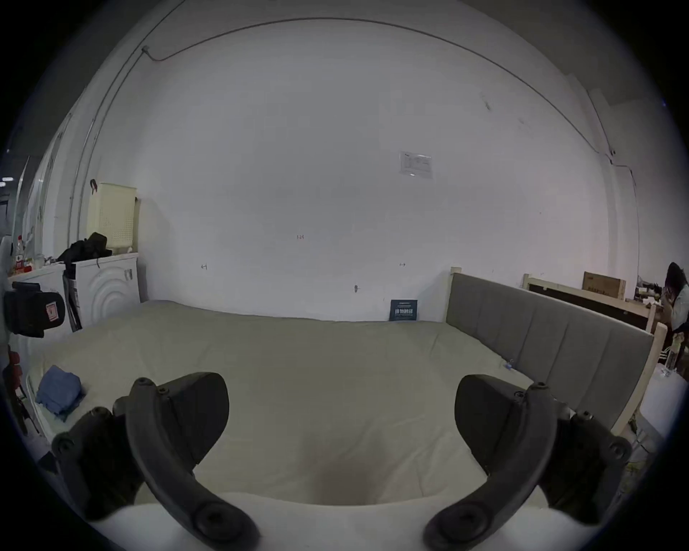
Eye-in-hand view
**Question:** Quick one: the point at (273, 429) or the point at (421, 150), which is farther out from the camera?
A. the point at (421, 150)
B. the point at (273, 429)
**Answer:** A. the point at (421, 150)

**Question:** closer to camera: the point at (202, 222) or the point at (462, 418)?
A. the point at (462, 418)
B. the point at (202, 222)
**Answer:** A. the point at (462, 418)

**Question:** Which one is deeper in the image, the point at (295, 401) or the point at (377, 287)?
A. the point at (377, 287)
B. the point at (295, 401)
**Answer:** A. the point at (377, 287)

